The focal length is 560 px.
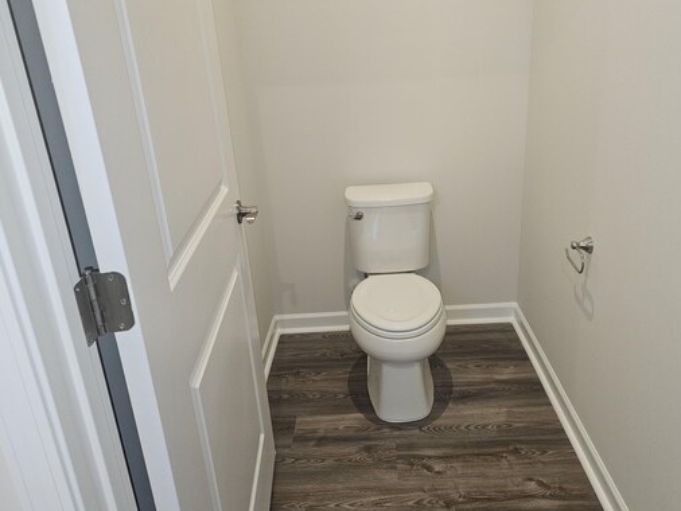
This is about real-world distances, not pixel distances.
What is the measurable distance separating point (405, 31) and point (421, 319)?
1.11 metres

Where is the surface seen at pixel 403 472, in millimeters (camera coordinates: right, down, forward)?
(209, 720, 1876)

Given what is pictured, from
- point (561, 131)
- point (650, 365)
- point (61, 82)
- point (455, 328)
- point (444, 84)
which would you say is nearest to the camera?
point (61, 82)

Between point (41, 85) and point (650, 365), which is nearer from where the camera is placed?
point (41, 85)

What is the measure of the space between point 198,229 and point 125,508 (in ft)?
1.70

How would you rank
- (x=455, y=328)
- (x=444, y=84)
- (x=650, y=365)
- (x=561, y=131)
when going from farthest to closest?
1. (x=455, y=328)
2. (x=444, y=84)
3. (x=561, y=131)
4. (x=650, y=365)

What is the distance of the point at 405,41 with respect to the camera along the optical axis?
7.10 feet

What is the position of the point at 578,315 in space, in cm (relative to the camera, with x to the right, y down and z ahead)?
(78, 20, 182)

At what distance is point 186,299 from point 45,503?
380mm

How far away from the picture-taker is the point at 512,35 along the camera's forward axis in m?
2.14

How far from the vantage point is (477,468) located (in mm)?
1865

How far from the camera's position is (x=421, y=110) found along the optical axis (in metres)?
2.27

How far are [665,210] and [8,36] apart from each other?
1.27 meters

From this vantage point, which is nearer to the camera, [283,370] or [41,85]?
[41,85]

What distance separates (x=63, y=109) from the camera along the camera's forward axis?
0.68 m

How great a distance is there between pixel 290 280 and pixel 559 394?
48.9 inches

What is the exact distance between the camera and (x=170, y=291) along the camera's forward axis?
0.94 meters

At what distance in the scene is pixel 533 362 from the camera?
2.34m

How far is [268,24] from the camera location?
7.09 ft

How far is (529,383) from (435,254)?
2.24ft

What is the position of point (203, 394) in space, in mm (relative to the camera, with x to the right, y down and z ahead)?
(-263, 268, 1106)

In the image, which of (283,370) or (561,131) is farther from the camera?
(283,370)

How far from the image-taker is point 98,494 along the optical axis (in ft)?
2.61
